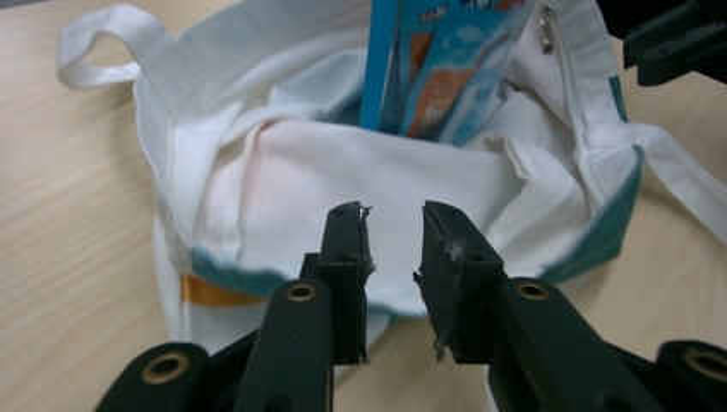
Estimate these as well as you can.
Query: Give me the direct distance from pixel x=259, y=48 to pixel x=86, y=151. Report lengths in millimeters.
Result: 129 millimeters
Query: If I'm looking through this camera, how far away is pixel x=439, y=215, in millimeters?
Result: 96 millimeters
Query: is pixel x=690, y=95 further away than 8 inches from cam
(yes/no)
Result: yes
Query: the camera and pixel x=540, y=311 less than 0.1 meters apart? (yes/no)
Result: yes
